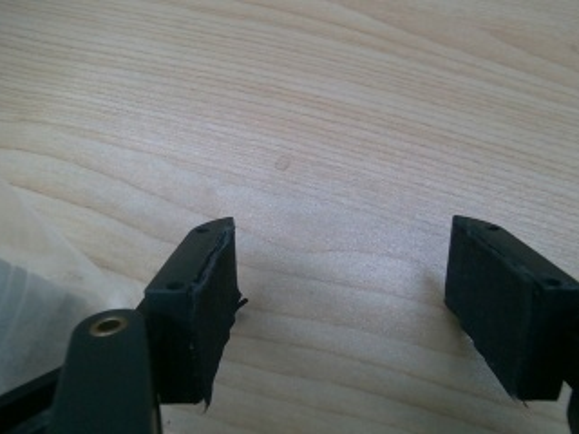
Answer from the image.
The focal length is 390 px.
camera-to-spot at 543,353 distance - 6.5 centimeters
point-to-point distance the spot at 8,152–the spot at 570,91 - 20.2 centimeters
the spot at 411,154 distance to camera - 12.9 centimeters
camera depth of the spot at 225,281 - 8.3 centimeters
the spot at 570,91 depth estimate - 13.6 centimeters
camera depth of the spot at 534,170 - 12.3 centimeters
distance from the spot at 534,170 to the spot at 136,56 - 15.4 centimeters
